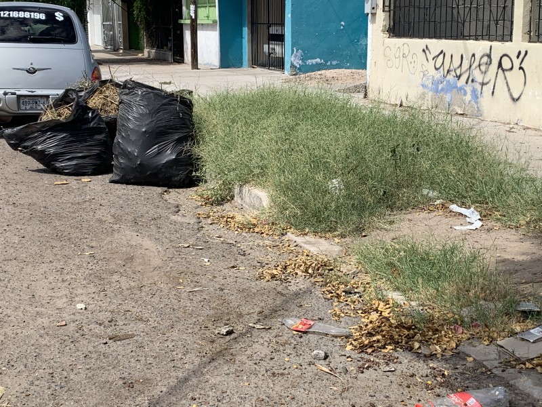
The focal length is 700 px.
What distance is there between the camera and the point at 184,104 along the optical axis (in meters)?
7.49

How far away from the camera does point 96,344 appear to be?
3674 mm

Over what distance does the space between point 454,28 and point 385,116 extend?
718 centimetres

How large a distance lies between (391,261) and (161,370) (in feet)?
5.71

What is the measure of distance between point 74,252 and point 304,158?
2.12 m

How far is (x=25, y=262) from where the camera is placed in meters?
4.95

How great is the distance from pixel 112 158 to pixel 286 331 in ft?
15.0

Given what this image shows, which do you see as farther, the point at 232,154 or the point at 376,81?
the point at 376,81

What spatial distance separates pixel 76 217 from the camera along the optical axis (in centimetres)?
611

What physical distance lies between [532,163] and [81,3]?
18941 millimetres

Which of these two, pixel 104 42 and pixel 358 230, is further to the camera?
pixel 104 42

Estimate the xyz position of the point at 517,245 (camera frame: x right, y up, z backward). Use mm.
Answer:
(1728, -292, -4898)

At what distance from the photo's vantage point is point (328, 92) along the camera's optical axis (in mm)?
9344

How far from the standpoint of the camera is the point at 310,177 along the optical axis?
580 centimetres

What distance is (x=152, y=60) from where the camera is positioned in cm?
2459

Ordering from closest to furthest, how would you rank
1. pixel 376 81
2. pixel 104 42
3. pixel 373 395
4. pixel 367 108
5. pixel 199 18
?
pixel 373 395 → pixel 367 108 → pixel 376 81 → pixel 199 18 → pixel 104 42

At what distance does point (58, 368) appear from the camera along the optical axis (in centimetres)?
341

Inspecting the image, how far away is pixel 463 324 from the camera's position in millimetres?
3709

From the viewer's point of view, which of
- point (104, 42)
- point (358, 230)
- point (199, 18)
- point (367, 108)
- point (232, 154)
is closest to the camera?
point (358, 230)

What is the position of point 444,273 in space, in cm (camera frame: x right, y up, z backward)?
(103, -41, -412)

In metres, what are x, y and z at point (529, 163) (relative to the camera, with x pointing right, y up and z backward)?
(2.27, 0.35, -6.13)

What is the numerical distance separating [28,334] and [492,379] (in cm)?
241

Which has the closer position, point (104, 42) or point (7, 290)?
point (7, 290)
